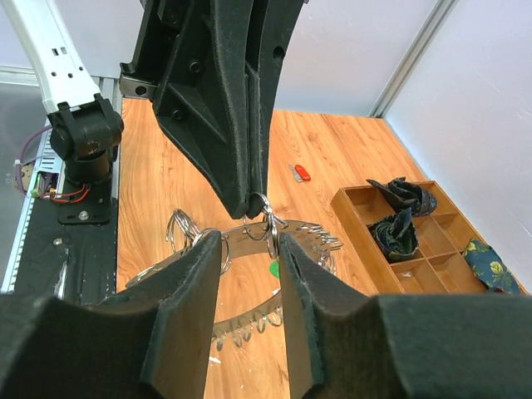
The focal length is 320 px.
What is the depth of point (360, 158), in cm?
79.2
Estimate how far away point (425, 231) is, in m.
0.651
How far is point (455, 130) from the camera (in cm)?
76.5
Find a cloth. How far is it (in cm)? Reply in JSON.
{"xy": [403, 194], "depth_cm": 62.5}
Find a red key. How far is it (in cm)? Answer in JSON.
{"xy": [300, 169], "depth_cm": 69.8}
